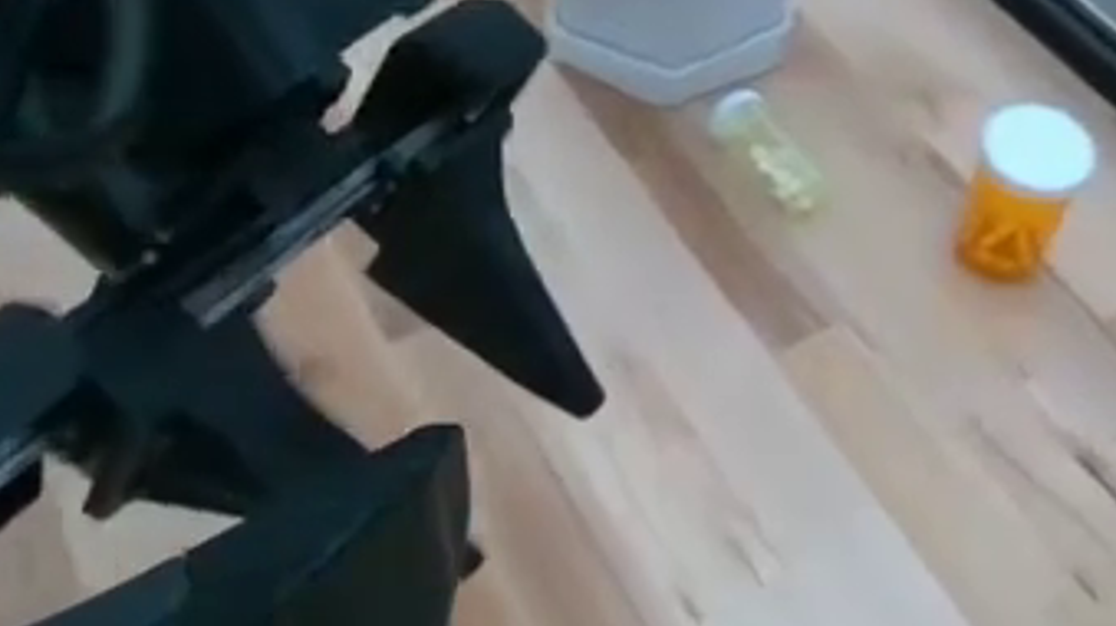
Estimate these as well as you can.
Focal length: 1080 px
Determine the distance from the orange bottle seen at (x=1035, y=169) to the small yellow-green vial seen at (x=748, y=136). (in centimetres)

14.3 cm

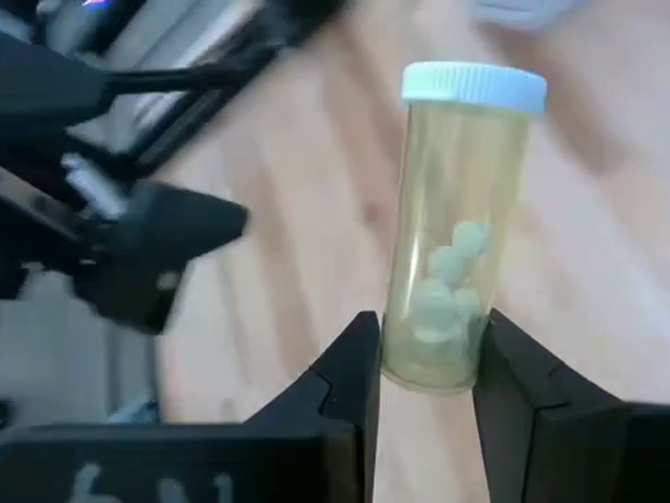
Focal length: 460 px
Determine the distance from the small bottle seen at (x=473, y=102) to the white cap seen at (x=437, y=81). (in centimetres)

0.8 cm

